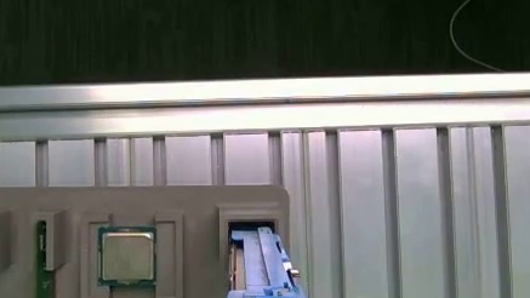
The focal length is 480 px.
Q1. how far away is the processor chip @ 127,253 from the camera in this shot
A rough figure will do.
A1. About 12 inches

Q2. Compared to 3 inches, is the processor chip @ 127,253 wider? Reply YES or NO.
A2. NO

